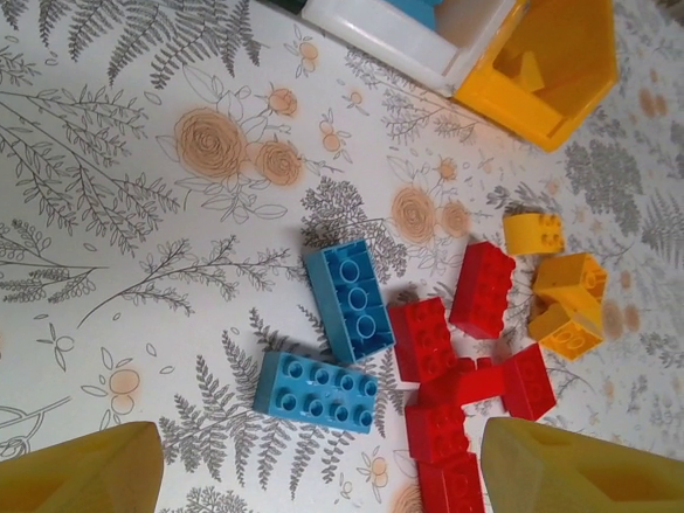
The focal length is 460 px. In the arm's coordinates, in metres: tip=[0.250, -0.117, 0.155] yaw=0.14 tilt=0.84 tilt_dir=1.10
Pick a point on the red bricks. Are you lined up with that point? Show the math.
Red bricks: pixel (421, 338)
Where the gripper would land if lowered straight down: (158, 402)
Offset right in the picture ≈ 0.147 m
Offset up in the picture ≈ 0.031 m
Picture right, in the arm's axes = (cos(yaw), sin(yaw)) = (cos(0.14), sin(0.14)) = (0.990, 0.140)
Picture up, in the arm's axes = (-sin(yaw), cos(yaw)) = (-0.140, 0.990)
Move = offset right × picture right + offset up × picture up = 0.147 × (0.990, 0.140) + 0.031 × (-0.140, 0.990) = (0.141, 0.051) m
New position = tip + move = (0.250, -0.117) + (0.141, 0.051) = (0.391, -0.066) m
Length of the move = √(0.141² + 0.051²) = 0.150 m
Lined up (within 0.02 m)? 0.150 ≥ 0.02, so no
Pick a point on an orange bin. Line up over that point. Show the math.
Orange bin: pixel (555, 62)
Where the gripper would land if lowered straight down: (158, 402)
Offset right in the picture ≈ 0.299 m
Offset up in the picture ≈ 0.262 m
Picture right, in the arm's axes = (cos(yaw), sin(yaw)) = (cos(0.14), sin(0.14)) = (0.990, 0.140)
Picture up, in the arm's axes = (-sin(yaw), cos(yaw)) = (-0.140, 0.990)
Move = offset right × picture right + offset up × picture up = 0.299 × (0.990, 0.140) + 0.262 × (-0.140, 0.990) = (0.259, 0.301) m
New position = tip + move = (0.250, -0.117) + (0.259, 0.301) = (0.509, 0.184) m
Length of the move = √(0.259² + 0.301²) = 0.397 m
Lined up to begin with (within 0.02 m)? 0.397 ≥ 0.02, so no
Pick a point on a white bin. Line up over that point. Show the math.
White bin: pixel (386, 25)
Where the gripper would land if lowered straight down: (158, 402)
Offset right in the picture ≈ 0.111 m
Offset up in the picture ≈ 0.217 m
Picture right, in the arm's axes = (cos(yaw), sin(yaw)) = (cos(0.14), sin(0.14)) = (0.990, 0.140)
Picture up, in the arm's axes = (-sin(yaw), cos(yaw)) = (-0.140, 0.990)
Move = offset right × picture right + offset up × picture up = 0.111 × (0.990, 0.140) + 0.217 × (-0.140, 0.990) = (0.080, 0.230) m
New position = tip + move = (0.250, -0.117) + (0.080, 0.230) = (0.330, 0.113) m
Length of the move = √(0.080² + 0.230²) = 0.244 m
Lined up to begin with (within 0.02 m)? 0.244 ≥ 0.02, so no
